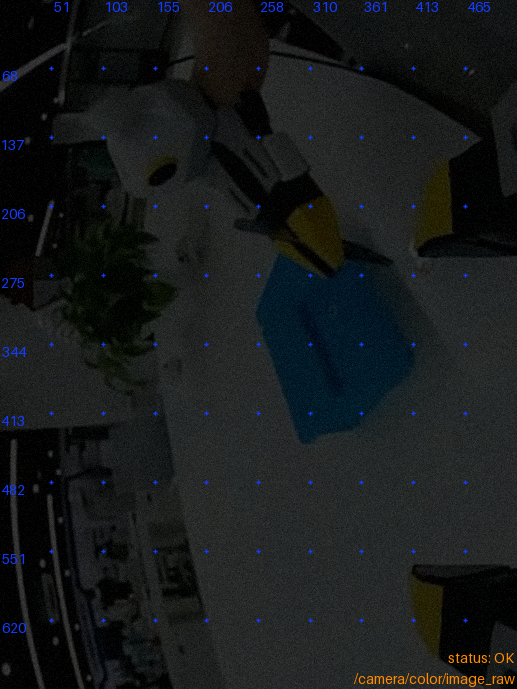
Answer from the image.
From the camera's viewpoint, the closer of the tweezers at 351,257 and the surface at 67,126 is the tweezers at 351,257.
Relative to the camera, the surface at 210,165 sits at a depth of 0.9 feet.
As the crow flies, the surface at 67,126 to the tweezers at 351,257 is 19.8 feet.
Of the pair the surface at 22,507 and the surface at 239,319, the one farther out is the surface at 22,507.
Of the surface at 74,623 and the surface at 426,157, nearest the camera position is the surface at 426,157.
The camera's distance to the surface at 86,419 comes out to 11.4 feet.
